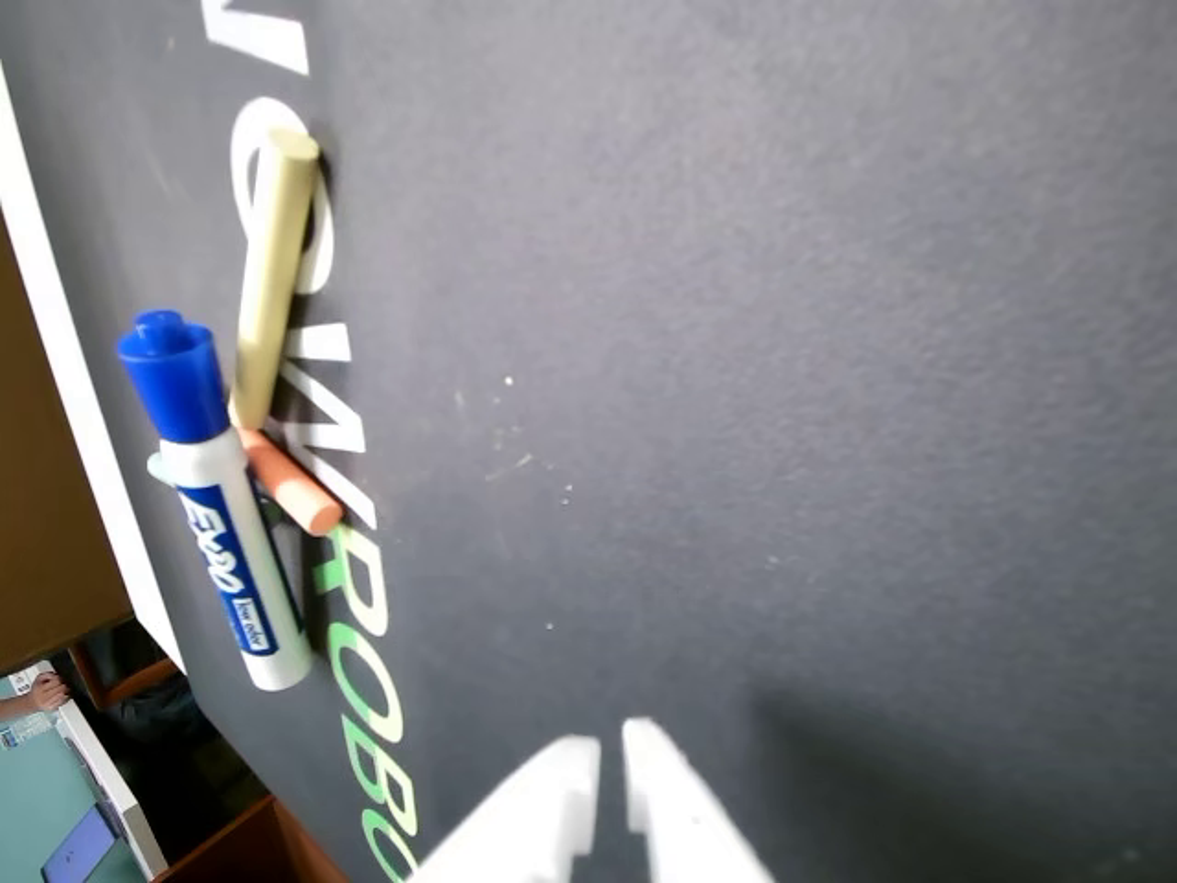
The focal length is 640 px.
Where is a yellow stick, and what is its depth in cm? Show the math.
Location: (273, 276)
Opposite edges: (243, 275), (294, 283)
Size in the image = √((294 - 243)² + (283 - 275)²) = 52 px
True size ≈ 1.0 cm
Distance from the camera = focal length · true size / size in the image = 640 · 1.0 / 52 = 12.3 cm
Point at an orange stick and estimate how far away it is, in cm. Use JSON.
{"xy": [295, 490], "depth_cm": 16.0}
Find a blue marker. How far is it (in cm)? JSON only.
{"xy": [217, 506], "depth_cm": 15.6}
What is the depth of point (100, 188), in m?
0.198
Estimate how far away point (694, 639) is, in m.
0.098
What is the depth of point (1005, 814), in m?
0.075
